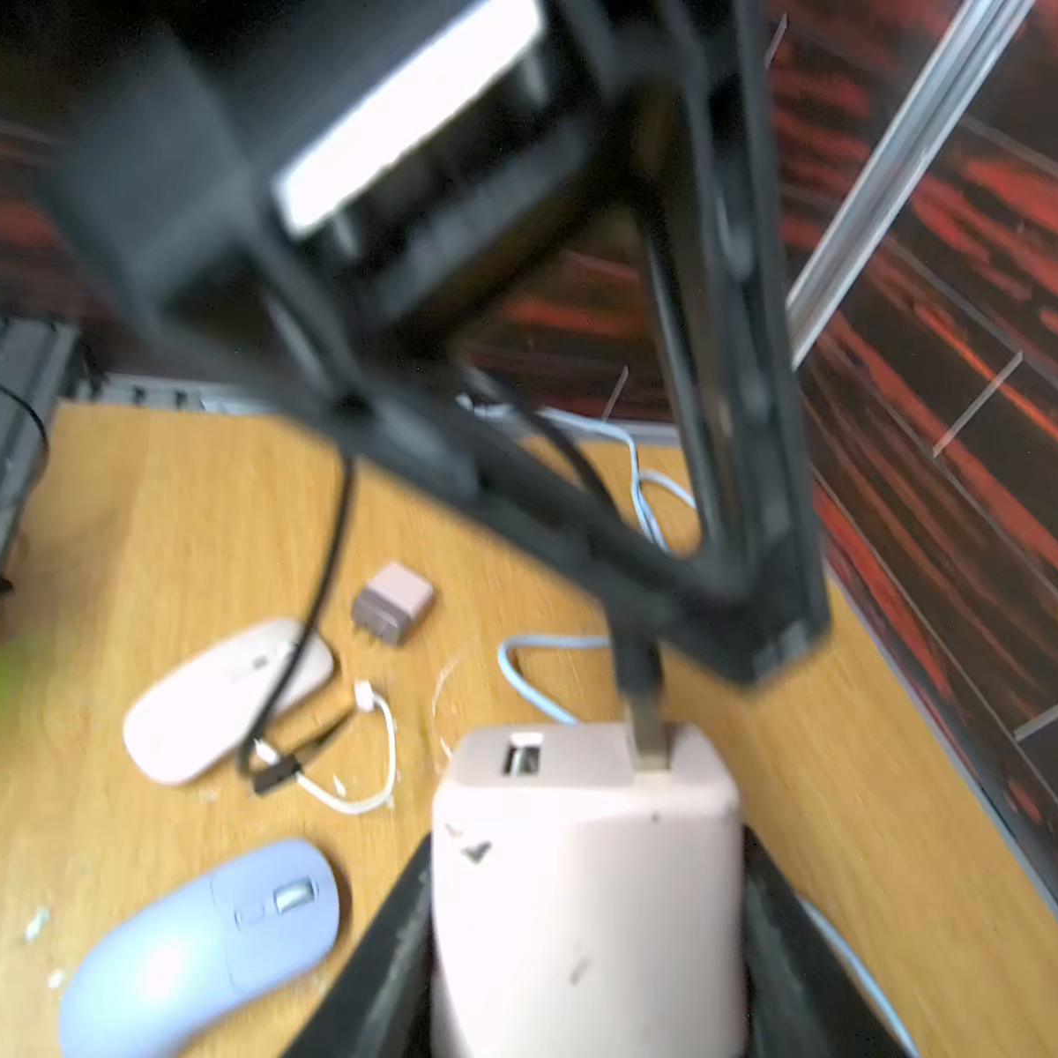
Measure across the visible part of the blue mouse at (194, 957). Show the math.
Physical size ≈ 5.4 cm
Edges: (159, 901), (229, 1011)
Size in pixels = sqrt((229 - 159)^2 + (1011 - 901)^2) = 130 px
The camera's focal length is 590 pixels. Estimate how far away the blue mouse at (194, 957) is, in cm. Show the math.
Distance = focal length * physical size / size in pixels = 590 * 5.4 / 130 = 24.5 cm
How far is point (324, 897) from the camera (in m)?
0.297
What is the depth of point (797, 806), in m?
0.452
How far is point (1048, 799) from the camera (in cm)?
49.9
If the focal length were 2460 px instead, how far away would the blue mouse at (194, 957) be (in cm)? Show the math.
Distance = focal length * physical size / size in pixels = 2460 * 5.4 / 130 = 102.2 cm
